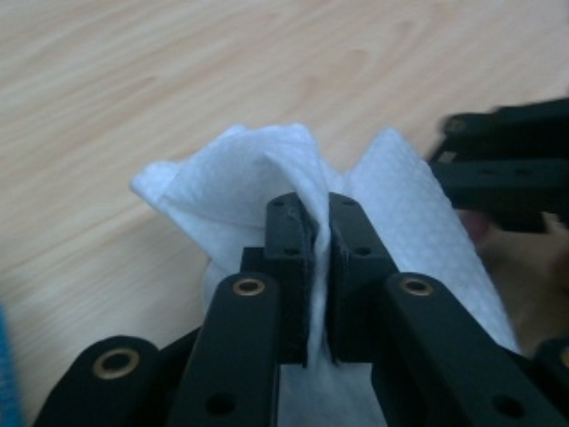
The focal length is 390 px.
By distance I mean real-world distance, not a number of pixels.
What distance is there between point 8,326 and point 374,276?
0.153 meters

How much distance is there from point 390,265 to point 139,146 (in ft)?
0.537

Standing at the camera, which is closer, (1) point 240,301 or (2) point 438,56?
(1) point 240,301

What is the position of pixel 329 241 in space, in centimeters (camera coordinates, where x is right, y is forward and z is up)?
(1.0, 8.6, -0.6)

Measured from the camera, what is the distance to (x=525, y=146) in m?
0.120

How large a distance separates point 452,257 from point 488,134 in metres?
0.053

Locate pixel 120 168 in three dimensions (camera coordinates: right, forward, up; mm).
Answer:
(-83, 192, 23)

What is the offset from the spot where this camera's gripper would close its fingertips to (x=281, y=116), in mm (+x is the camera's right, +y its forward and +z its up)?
(-8, 102, 62)

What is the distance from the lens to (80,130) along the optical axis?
20.2cm

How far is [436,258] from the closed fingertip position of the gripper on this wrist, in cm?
3.6

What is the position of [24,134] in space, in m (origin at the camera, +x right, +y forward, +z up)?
(-0.137, 0.198, 0.042)

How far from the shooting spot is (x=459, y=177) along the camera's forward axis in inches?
4.80

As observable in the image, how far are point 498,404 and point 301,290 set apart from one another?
37mm

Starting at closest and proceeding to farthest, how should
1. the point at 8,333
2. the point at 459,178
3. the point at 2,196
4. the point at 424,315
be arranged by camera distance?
the point at 424,315 < the point at 459,178 < the point at 8,333 < the point at 2,196

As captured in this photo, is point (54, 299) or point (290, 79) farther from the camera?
point (290, 79)

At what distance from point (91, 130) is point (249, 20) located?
0.421 ft

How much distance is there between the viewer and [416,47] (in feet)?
0.834

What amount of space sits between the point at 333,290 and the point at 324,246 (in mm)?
10

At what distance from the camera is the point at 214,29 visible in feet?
0.821

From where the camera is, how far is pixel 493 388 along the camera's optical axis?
0.156 ft

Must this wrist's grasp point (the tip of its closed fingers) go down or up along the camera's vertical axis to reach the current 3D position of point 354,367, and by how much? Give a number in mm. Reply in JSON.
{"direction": "down", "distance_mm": 25}

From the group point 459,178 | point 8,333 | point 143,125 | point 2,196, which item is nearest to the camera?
point 459,178

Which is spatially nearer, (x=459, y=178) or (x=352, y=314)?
(x=352, y=314)

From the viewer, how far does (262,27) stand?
10.00 inches

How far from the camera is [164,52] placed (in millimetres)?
236

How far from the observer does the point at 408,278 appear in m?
0.071

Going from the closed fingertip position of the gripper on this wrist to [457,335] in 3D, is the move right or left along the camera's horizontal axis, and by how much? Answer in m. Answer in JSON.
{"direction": "right", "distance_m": 0.019}
